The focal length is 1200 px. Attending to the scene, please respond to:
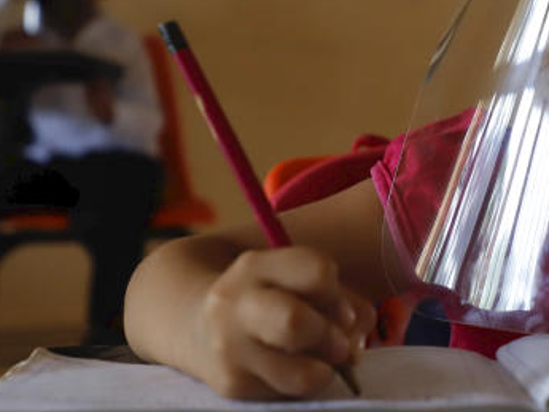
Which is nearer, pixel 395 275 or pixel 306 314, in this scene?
pixel 306 314

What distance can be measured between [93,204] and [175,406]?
2039 millimetres

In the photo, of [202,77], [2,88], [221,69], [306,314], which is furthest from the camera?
[221,69]

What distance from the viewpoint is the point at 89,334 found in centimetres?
261

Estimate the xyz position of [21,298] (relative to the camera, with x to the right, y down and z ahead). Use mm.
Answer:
(-641, 233, 3114)

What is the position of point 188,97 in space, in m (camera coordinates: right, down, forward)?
(-0.21, -0.26, 2.89)

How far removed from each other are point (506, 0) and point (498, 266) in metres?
0.13

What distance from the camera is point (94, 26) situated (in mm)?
2640

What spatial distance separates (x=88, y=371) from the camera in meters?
0.49

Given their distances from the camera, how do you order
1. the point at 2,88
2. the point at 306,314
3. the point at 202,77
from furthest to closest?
the point at 2,88 > the point at 202,77 > the point at 306,314

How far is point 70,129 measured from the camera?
2.51 m

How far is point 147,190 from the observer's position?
246cm

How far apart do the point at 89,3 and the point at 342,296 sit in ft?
7.67

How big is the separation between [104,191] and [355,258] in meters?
1.75

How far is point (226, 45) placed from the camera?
3.15m

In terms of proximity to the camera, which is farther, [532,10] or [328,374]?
[532,10]

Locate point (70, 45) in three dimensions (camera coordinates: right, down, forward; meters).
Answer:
(-0.43, -0.35, 2.58)

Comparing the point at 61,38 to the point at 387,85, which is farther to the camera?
the point at 387,85

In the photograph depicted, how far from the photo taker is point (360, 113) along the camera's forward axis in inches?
128

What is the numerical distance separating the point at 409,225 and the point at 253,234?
10cm

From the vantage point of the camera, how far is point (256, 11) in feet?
10.4

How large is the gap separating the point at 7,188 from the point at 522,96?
202 centimetres

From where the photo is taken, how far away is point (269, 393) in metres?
0.44
